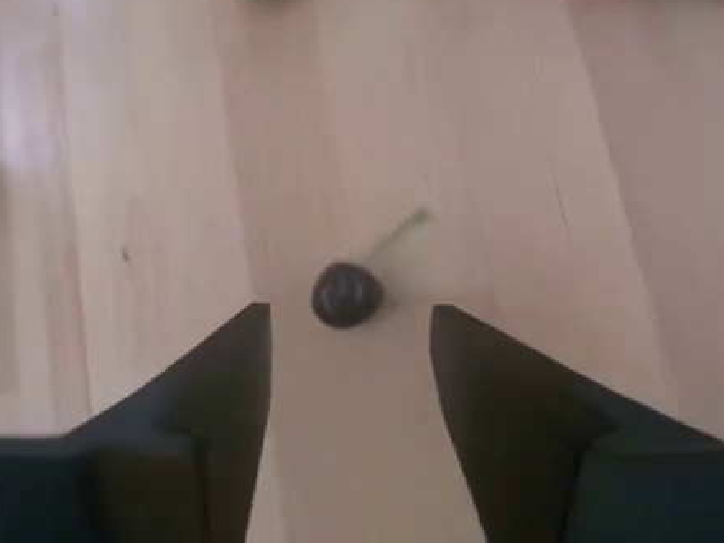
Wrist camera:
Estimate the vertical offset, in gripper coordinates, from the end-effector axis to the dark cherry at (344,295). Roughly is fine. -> The gripper should go 3 centimeters down.
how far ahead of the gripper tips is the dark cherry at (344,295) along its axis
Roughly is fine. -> 8 centimeters ahead.
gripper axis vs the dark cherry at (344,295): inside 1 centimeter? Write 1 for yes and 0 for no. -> 0
